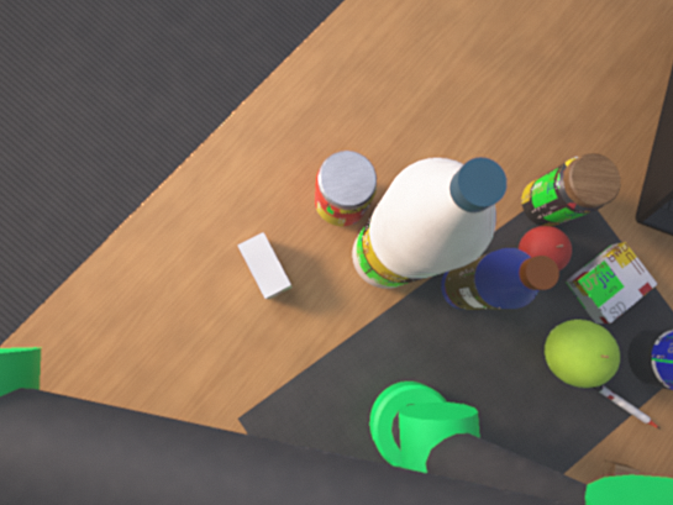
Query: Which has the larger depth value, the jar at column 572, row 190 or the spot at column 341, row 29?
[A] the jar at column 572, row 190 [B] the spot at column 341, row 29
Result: [B]
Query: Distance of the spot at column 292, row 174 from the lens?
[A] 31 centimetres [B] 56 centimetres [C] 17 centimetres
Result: [B]
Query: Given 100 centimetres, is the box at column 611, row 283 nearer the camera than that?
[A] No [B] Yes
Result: [B]
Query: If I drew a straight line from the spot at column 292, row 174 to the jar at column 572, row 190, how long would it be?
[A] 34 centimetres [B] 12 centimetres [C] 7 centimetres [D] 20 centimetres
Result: [A]
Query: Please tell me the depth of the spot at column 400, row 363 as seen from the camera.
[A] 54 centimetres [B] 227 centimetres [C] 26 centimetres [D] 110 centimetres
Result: [A]
